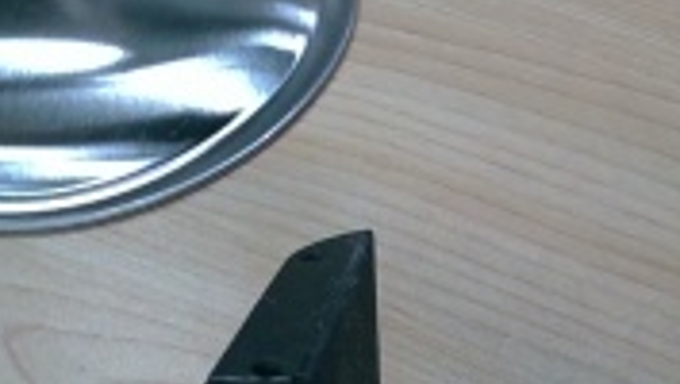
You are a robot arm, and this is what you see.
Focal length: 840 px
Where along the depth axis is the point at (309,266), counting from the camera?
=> Looks like 9.7 centimeters.
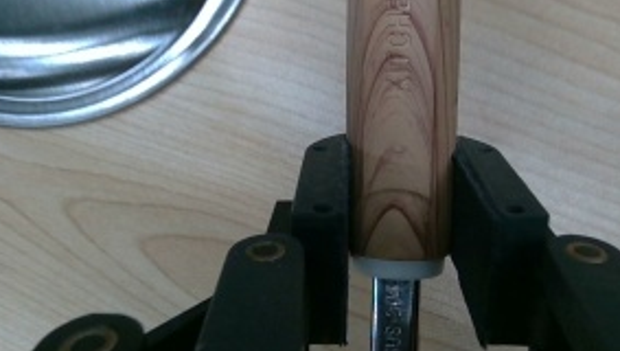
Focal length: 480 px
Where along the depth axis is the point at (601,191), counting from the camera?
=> Looks like 14.1 centimeters.
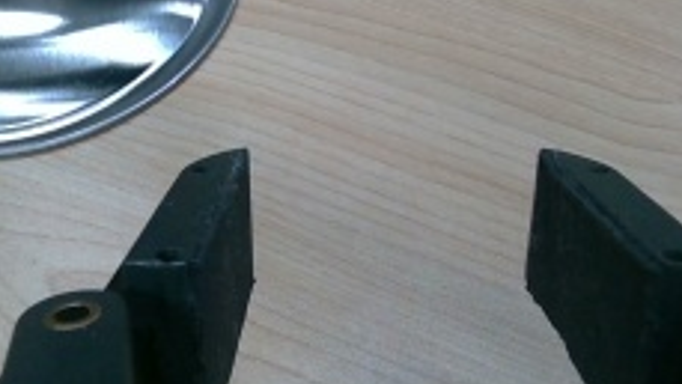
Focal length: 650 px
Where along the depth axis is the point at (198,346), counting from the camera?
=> Looks like 7.4 centimeters.
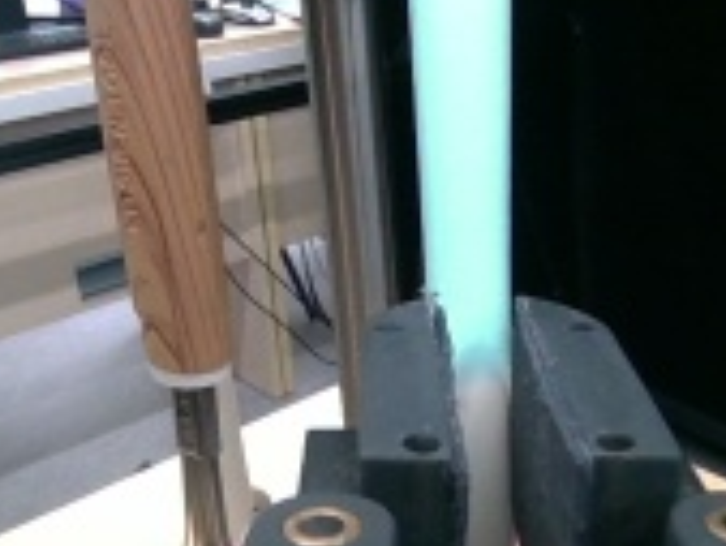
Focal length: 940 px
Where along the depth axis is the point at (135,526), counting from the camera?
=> Looks like 60.4 centimeters.
